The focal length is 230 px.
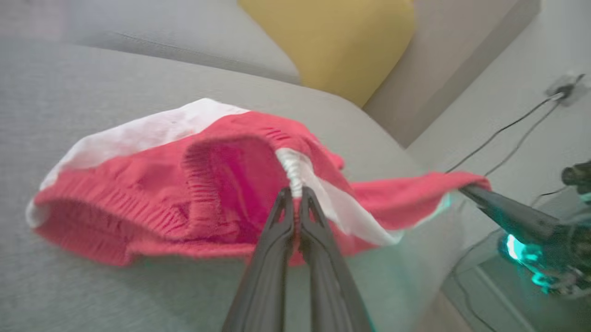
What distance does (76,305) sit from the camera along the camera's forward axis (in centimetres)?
11.5

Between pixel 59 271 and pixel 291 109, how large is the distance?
34.4 centimetres

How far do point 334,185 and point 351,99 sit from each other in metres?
0.825

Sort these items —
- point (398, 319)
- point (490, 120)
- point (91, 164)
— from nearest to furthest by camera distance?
point (91, 164) → point (398, 319) → point (490, 120)

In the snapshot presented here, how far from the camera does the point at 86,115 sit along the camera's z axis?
0.637ft

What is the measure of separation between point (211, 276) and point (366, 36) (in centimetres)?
78.0

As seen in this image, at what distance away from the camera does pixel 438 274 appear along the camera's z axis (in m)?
0.304

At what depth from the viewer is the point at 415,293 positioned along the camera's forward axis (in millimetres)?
259

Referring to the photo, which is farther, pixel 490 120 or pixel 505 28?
pixel 490 120

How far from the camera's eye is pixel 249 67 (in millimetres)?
593

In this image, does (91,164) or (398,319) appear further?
(398,319)

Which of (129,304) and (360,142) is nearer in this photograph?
(129,304)

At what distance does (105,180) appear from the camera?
0.131 meters

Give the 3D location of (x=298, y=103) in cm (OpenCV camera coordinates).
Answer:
(0.4, -13.6, 42.2)

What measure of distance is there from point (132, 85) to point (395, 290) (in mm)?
375

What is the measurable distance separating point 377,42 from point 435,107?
0.352 meters

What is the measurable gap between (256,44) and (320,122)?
42.9 cm

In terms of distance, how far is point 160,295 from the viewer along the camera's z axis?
137mm

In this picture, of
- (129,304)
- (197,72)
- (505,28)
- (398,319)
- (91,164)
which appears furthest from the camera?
(505,28)

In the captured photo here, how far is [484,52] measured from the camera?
2.415ft

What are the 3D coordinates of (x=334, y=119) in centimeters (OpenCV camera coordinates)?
(7.6, -11.4, 45.1)

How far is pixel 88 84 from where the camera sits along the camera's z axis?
224 mm

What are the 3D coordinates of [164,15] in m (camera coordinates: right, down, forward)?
(-0.304, -0.371, 0.504)
